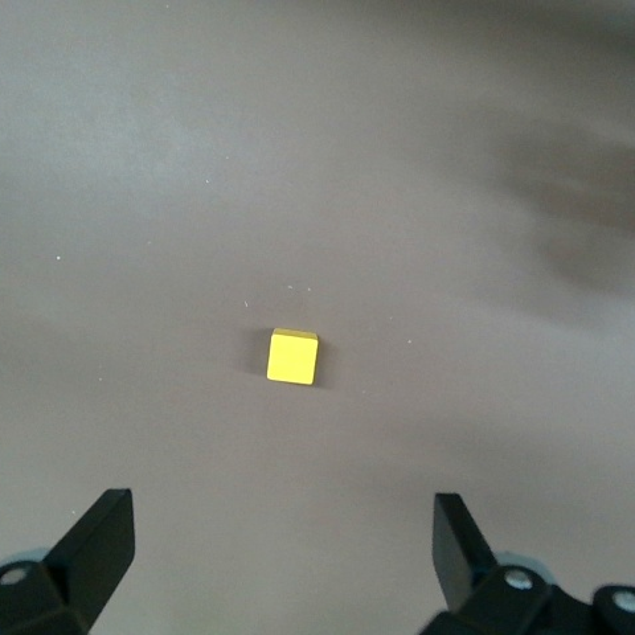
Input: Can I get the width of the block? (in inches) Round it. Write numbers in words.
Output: Two inches.
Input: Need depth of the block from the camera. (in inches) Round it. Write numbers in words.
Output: Twenty-two inches.
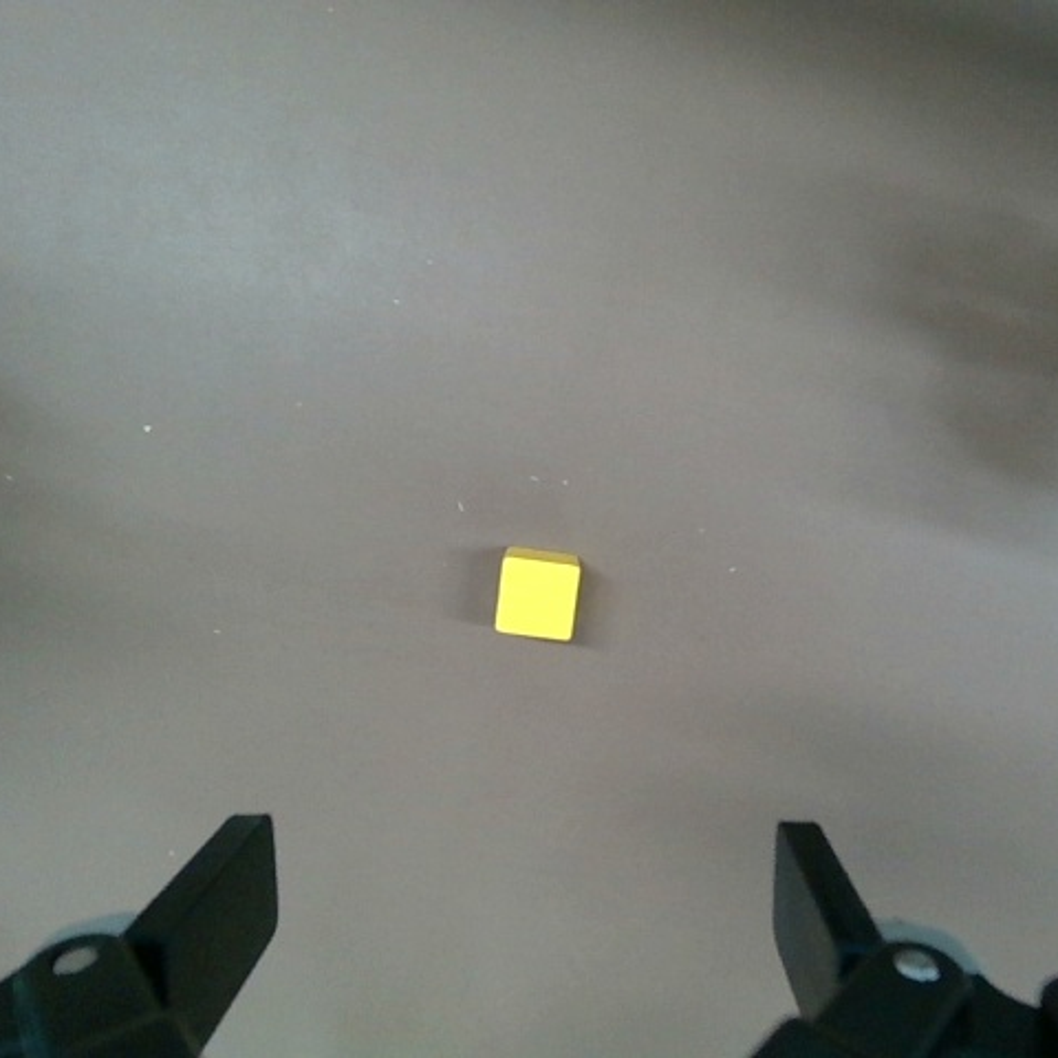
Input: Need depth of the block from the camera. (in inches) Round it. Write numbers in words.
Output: Twenty-two inches.
